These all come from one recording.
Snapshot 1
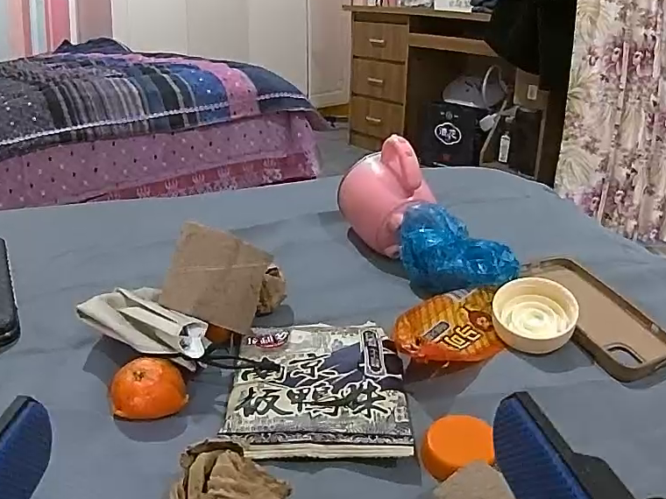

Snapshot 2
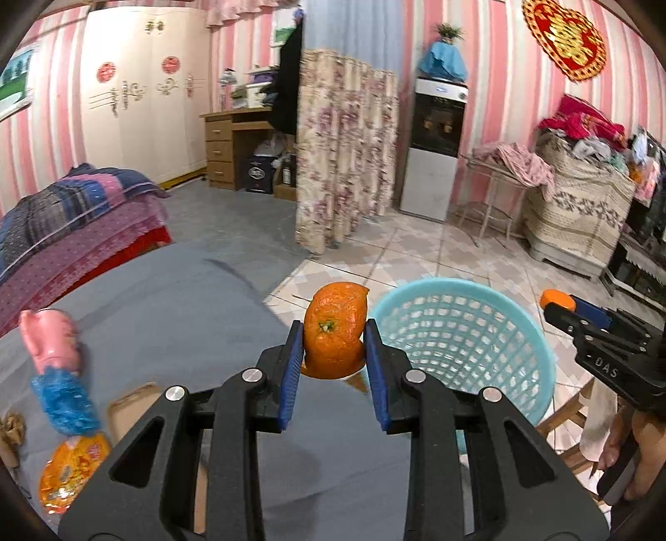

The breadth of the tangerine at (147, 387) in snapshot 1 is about 43 millimetres.
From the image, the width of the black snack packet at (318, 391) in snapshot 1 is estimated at 95 millimetres.
